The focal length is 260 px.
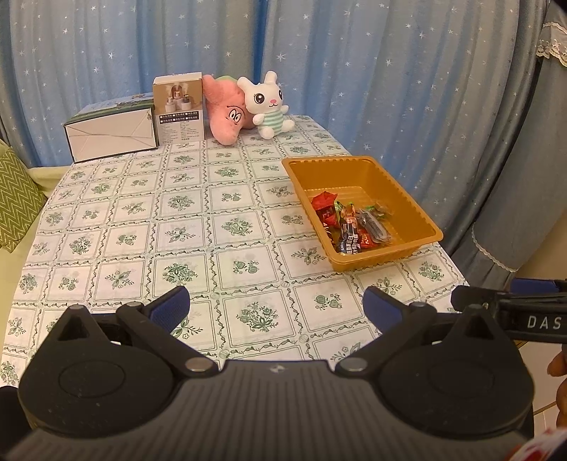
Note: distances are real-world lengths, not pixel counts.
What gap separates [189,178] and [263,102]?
0.291 metres

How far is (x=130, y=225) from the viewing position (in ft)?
1.432

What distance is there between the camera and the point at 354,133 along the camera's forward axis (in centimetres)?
101.8

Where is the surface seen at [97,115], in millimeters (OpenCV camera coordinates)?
(-478, -292, 544)

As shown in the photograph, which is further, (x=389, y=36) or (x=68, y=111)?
(x=68, y=111)

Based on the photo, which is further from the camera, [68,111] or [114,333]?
[68,111]

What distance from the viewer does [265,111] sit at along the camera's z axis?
67.4cm

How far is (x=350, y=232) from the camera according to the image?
41.4 centimetres

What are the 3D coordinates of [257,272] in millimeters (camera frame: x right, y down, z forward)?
(-28, 71, 388)

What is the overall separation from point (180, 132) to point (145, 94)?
0.210 m

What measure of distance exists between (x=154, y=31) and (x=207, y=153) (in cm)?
60.8

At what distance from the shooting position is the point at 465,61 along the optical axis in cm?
73.7

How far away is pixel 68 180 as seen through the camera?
52.5 centimetres

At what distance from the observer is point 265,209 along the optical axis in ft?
1.628

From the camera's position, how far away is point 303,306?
34.8 cm

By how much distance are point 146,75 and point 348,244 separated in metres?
0.969
